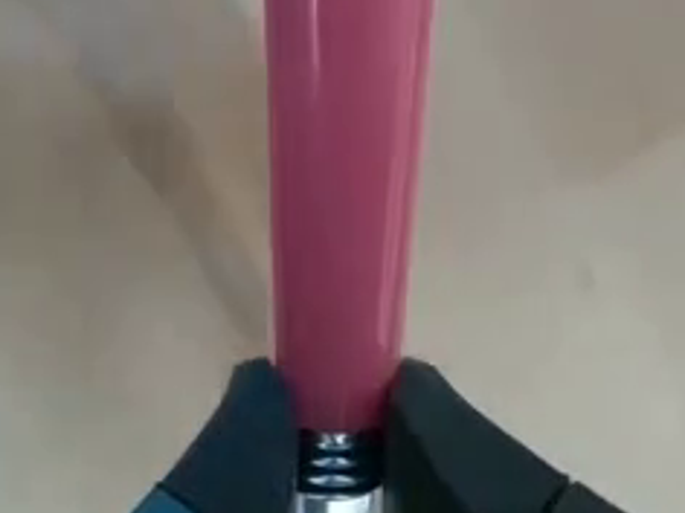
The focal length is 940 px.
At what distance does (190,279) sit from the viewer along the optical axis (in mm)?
142

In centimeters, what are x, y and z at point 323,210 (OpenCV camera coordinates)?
(-0.2, -0.5, 9.5)

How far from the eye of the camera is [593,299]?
0.489 feet

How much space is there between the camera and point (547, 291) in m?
0.148

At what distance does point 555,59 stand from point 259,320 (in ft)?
0.190

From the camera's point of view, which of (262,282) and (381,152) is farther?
(262,282)

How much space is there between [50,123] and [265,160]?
0.032 meters

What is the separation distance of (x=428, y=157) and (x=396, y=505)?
0.190 feet

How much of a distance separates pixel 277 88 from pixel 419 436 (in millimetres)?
36

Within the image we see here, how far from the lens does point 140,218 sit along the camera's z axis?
139mm

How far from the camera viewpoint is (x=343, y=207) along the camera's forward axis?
95 millimetres

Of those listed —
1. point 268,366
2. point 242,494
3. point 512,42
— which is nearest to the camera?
point 242,494

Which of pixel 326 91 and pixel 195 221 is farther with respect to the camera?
pixel 195 221

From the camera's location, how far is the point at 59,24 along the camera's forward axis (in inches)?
5.11

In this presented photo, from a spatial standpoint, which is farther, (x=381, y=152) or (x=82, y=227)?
(x=82, y=227)

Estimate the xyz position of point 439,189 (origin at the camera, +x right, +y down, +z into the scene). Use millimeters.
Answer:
(14, -10, 142)

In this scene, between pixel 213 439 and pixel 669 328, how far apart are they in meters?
0.091

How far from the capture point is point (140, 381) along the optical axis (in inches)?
5.75

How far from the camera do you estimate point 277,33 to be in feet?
0.297

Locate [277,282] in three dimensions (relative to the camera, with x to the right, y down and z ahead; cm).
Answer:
(-0.7, 0.3, 10.1)

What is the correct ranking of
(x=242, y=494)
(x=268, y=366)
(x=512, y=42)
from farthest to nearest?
1. (x=512, y=42)
2. (x=268, y=366)
3. (x=242, y=494)

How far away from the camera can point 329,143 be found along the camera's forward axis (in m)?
0.092

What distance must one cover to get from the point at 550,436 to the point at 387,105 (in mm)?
82
